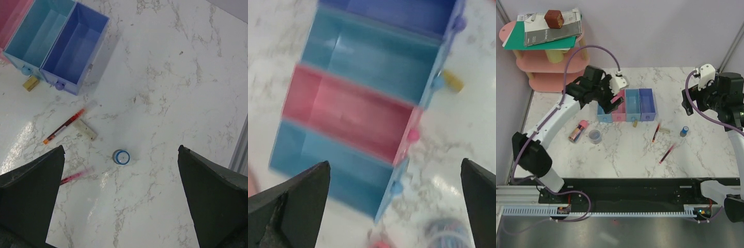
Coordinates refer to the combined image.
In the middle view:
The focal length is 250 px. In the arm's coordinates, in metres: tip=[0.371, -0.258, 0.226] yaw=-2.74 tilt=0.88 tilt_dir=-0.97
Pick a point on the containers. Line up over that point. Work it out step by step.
Containers: at (374, 83)
Going straight down, the gripper lands at: (431, 143)
Gap right in the picture: about -0.083 m
Gap up in the picture: about 0.089 m
Picture right, in the arm's axes = (cos(yaw), sin(yaw)) = (cos(-2.74), sin(-2.74)) = (-0.920, -0.391)
Picture up, in the arm's axes = (-sin(yaw), cos(yaw)) = (0.391, -0.920)
Move = gap right * picture right + gap up * picture up = -0.083 * (-0.920, -0.391) + 0.089 * (0.391, -0.920) = (0.111, -0.049) m
Target = tip + move = (0.371, -0.258) + (0.111, -0.049) = (0.482, -0.307) m
Distance to move = sqrt(0.111^2 + (-0.049)^2) = 0.121 m
Lined up before the move (within 0.02 m)? 0.121 >= 0.02, so no
